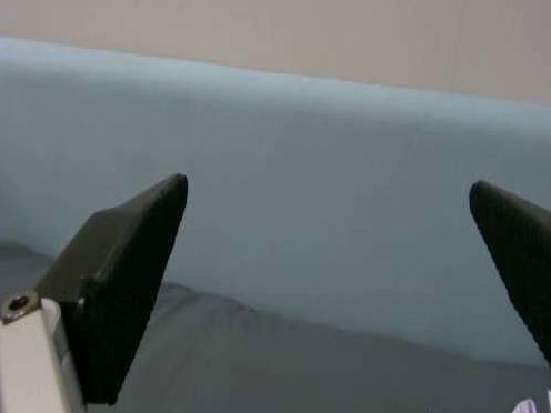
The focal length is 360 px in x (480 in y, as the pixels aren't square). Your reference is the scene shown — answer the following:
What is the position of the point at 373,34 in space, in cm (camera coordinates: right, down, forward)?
(19.1, -25.0, 68.3)

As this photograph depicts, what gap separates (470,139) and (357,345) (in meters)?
0.37

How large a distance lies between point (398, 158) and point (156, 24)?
0.56 m

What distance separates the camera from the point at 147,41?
0.81 metres

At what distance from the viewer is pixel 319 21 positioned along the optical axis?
2.306 ft

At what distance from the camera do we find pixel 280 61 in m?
0.74

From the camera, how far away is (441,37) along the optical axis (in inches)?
25.68

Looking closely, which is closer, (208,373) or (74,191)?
(208,373)

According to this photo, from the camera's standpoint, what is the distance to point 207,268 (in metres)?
0.84

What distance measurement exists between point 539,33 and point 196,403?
76.9 centimetres

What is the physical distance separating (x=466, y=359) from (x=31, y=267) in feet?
3.27

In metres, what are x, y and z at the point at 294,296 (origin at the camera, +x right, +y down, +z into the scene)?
(0.045, 0.149, 0.801)

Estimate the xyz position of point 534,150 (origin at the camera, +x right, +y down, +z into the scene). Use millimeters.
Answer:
(449, -73, 593)

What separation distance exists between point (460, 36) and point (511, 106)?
133 millimetres

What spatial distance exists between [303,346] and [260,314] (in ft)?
0.37

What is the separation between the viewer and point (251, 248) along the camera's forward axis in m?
0.79

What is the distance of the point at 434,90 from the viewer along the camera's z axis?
26.65 inches

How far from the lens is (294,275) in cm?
78.4

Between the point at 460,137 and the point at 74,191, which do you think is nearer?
the point at 460,137

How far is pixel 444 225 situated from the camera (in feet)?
2.19
